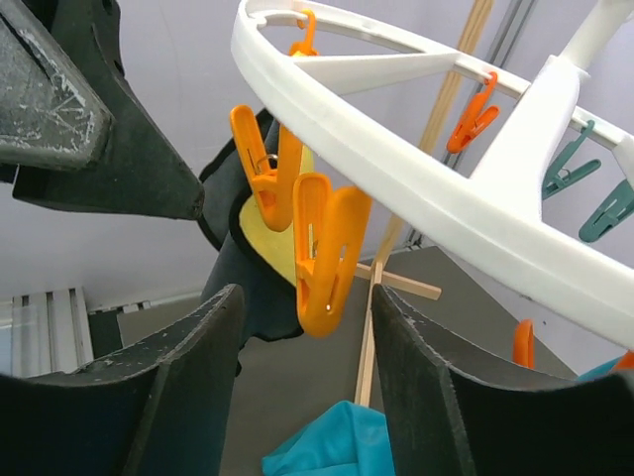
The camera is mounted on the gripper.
Could you figure out which of the teal cloth at (327, 446) and the orange clip at (327, 258) is farther away?
(1) the orange clip (2) the teal cloth
(2)
Could you estimate how far the surface at (202, 336) is from the camera?
(1) 9 centimeters (2) 5 centimeters (3) 16 centimeters
(1)
Judge whether the surface at (97, 285) lies more than 30 centimeters away from the camera.
(1) Yes (2) No
(1)
